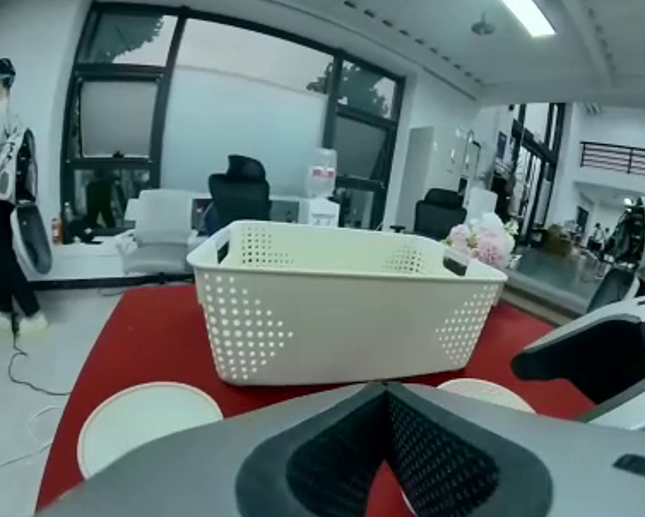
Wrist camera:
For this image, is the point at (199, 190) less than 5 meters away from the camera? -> Yep.
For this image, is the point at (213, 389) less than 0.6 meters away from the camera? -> Yep.
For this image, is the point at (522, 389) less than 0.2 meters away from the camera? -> Nope.
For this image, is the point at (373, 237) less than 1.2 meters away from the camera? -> Yep.
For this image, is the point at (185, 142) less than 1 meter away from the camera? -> Nope.
